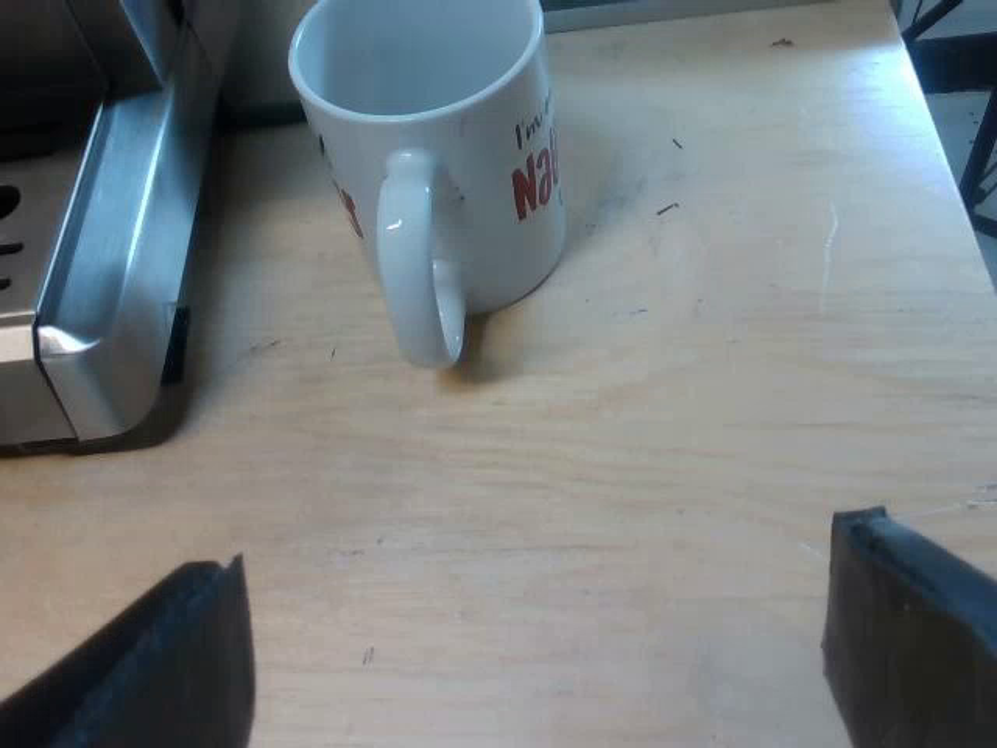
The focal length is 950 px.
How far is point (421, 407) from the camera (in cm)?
33.6
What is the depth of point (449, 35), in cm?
33.9
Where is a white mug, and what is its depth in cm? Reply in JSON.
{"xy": [436, 148], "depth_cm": 28.7}
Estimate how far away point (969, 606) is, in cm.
8.1
